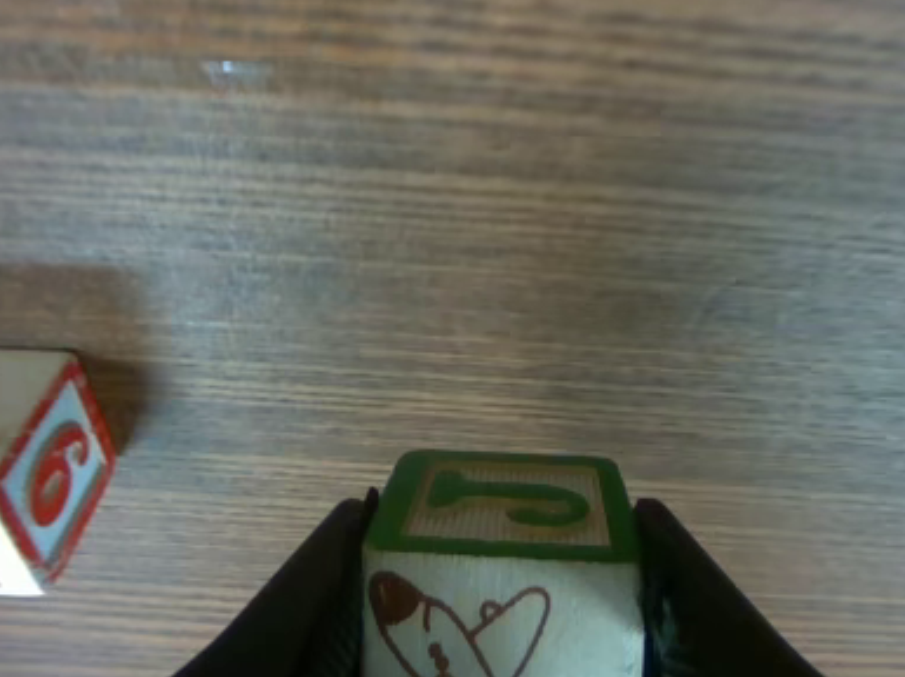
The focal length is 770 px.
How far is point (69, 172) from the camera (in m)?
0.111
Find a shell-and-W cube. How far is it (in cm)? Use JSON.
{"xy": [501, 560], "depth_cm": 8.0}
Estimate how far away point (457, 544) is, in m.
0.082
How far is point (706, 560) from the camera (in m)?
0.076
